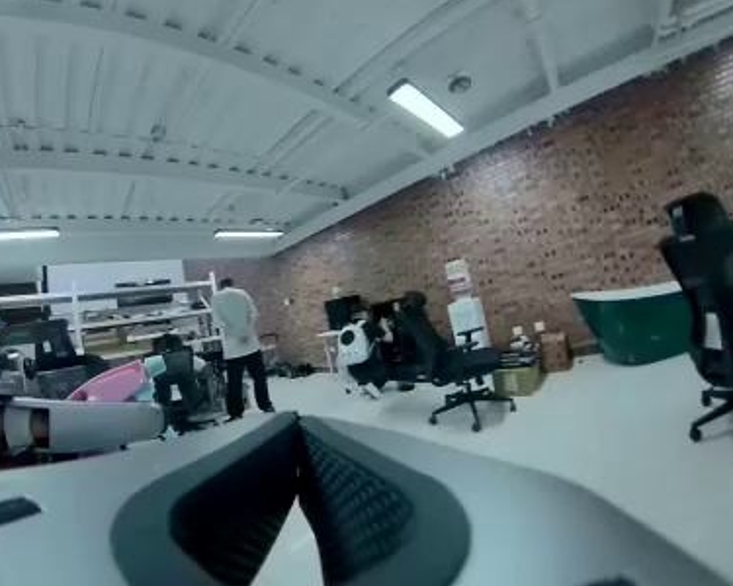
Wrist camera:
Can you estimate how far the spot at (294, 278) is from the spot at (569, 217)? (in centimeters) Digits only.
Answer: 374.3
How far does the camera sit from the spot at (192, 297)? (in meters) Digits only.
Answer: 3.604
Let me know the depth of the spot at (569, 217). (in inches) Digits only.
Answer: 99.1
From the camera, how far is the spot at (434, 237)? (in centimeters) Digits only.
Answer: 330.6
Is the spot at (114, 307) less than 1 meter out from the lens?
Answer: No
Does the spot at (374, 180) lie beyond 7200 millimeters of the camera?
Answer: No
